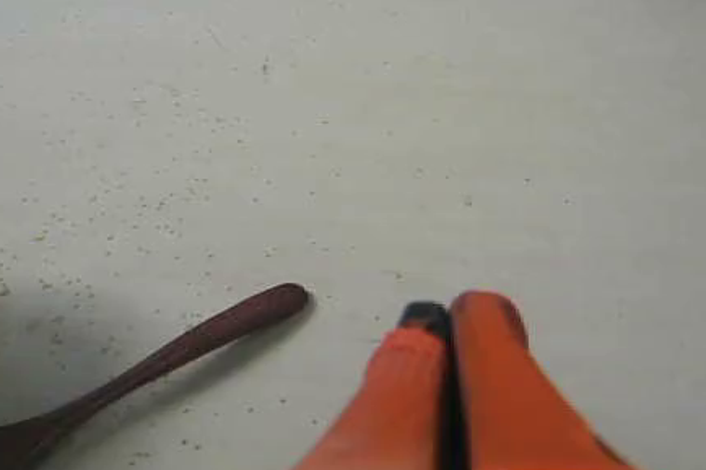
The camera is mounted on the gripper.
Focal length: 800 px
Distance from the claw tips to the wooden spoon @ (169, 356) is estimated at 23.0 centimeters.
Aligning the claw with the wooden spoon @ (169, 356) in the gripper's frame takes 10.7 centimeters to the left and 11.4 centimeters down.
